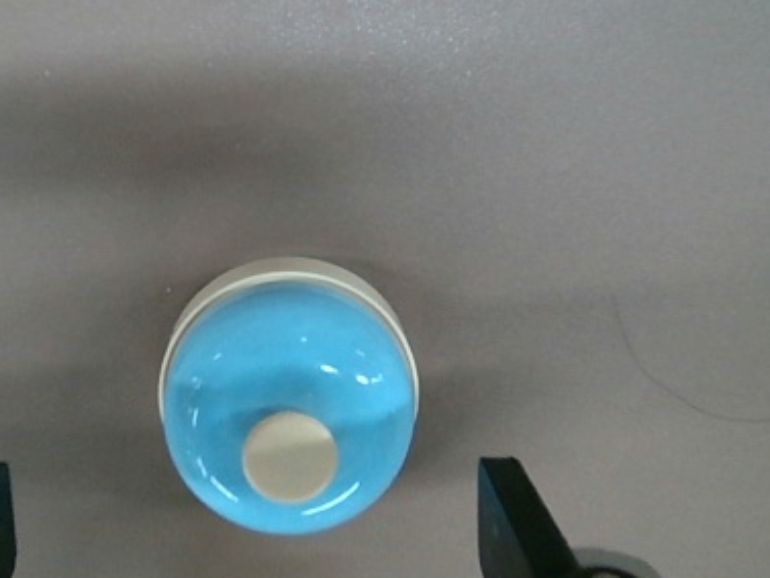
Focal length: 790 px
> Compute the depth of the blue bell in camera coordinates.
17.0cm
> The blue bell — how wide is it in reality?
6.0cm
